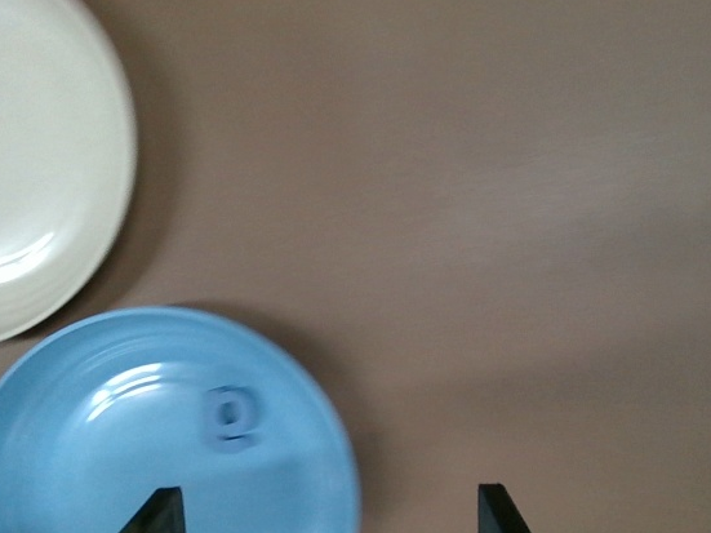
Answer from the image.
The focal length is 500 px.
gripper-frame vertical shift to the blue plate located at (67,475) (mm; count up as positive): -40
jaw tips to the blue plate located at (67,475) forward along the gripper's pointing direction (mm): 98
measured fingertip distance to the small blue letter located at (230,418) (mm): 113
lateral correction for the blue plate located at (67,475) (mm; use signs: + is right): -147
